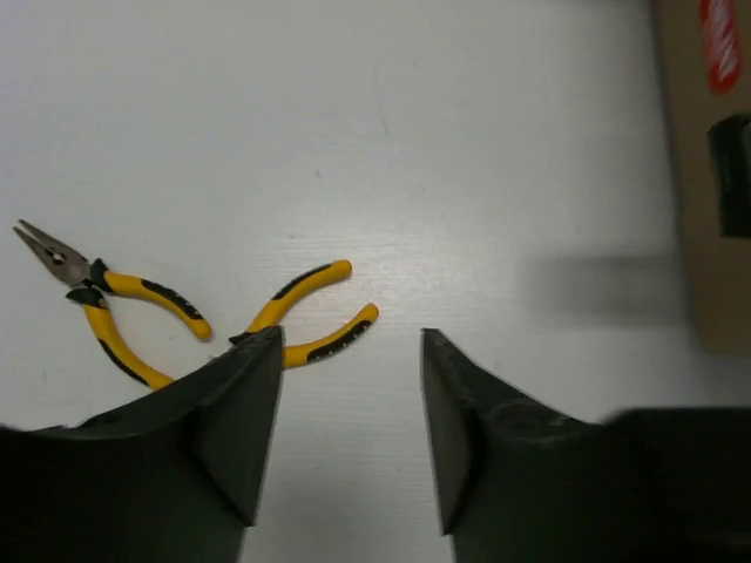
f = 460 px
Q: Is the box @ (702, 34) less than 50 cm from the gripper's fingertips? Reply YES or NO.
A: YES
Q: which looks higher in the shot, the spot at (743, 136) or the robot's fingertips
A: the spot at (743, 136)
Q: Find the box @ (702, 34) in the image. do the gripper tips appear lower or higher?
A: lower
